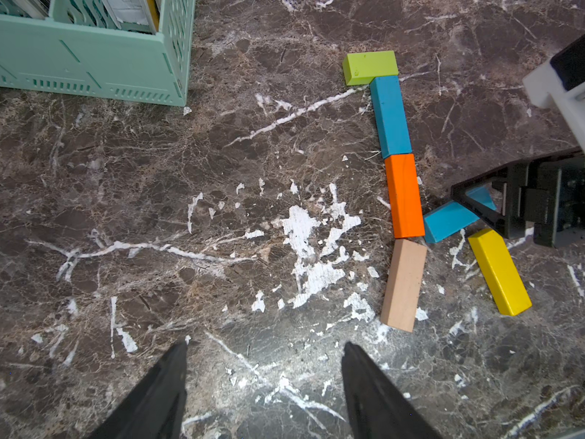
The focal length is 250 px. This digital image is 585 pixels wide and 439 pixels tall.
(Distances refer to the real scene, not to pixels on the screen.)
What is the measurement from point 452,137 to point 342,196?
16.3cm

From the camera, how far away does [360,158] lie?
0.304 metres

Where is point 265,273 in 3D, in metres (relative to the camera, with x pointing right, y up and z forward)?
(-0.031, -0.054, 0.265)

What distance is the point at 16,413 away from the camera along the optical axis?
19.9 centimetres

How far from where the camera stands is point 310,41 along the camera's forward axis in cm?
30.7

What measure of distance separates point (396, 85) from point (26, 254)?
43.4 cm

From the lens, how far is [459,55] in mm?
351

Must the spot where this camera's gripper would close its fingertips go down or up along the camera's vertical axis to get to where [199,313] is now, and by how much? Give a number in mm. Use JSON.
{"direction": "down", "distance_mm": 41}

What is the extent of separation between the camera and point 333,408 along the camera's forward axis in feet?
0.872

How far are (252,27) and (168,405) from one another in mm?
349

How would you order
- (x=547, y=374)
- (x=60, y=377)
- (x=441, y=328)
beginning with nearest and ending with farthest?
1. (x=60, y=377)
2. (x=441, y=328)
3. (x=547, y=374)

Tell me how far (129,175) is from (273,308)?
203mm

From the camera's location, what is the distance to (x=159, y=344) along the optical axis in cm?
23.3

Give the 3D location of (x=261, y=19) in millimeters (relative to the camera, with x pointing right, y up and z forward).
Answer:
(-39, 228, 296)

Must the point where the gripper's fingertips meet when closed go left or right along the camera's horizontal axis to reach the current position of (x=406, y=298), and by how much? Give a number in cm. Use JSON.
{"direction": "right", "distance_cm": 13.1}

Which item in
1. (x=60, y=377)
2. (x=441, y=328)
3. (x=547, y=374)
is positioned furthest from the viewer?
(x=547, y=374)

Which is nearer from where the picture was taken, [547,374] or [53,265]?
[53,265]

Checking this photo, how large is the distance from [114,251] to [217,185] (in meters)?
0.123

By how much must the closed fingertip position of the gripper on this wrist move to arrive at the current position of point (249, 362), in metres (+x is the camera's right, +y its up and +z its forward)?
(-0.035, -0.088, 0.156)

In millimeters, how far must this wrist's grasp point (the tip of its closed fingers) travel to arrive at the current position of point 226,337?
177

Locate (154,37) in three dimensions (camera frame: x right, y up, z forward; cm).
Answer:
(-10.7, 13.0, 17.7)

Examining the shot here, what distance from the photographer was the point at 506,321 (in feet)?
1.059

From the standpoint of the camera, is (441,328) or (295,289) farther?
(441,328)

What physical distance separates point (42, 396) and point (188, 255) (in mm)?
180

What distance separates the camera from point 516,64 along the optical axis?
36.9 cm

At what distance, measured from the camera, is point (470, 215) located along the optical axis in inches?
11.96

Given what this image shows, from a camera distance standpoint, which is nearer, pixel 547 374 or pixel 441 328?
pixel 441 328
